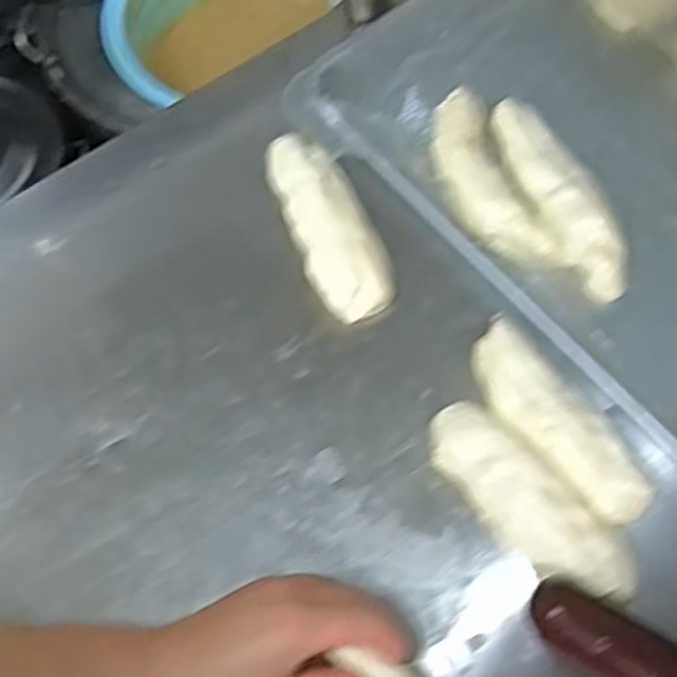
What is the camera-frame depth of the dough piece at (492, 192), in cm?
63.5
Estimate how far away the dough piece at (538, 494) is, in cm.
53.1
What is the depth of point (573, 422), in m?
0.542
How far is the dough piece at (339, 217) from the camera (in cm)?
62.7
